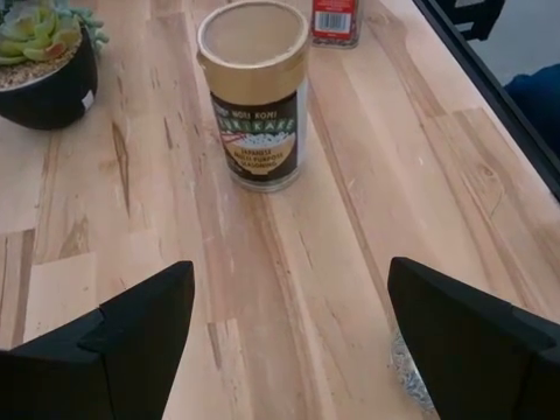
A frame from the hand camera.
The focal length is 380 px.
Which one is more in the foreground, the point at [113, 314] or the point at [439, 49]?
The point at [113, 314] is closer to the camera.
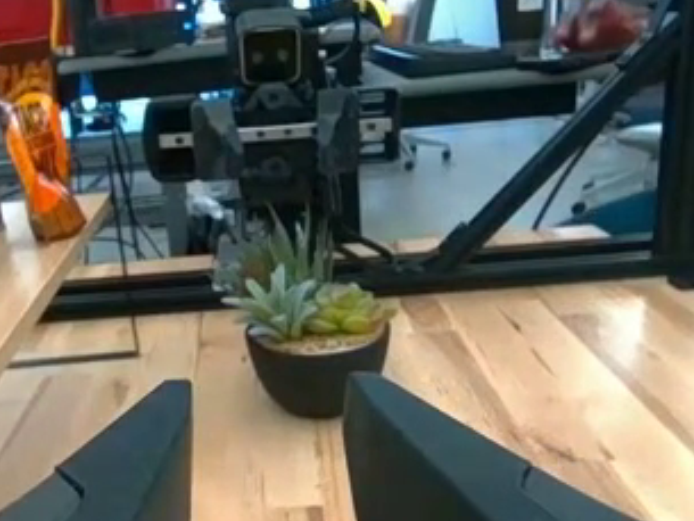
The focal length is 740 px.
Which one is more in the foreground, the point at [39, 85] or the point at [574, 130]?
The point at [39, 85] is closer to the camera.
